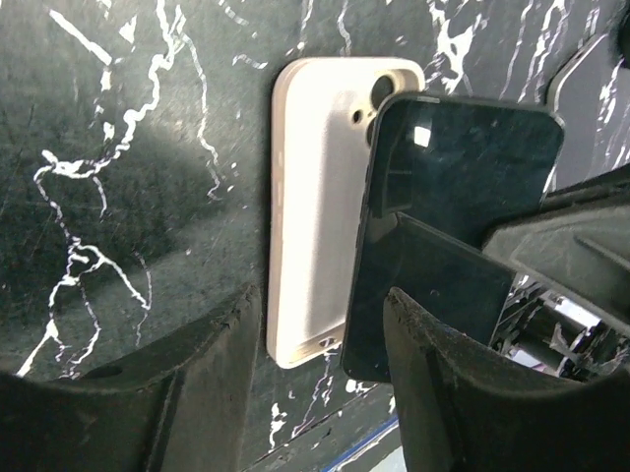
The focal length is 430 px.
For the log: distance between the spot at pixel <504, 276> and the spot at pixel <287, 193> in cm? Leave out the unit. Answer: 9.9
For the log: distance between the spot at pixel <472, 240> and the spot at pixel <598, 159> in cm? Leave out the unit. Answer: 36.3
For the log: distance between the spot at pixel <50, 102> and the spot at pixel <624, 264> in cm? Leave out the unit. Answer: 20.9
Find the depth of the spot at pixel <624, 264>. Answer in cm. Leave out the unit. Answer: 16.7
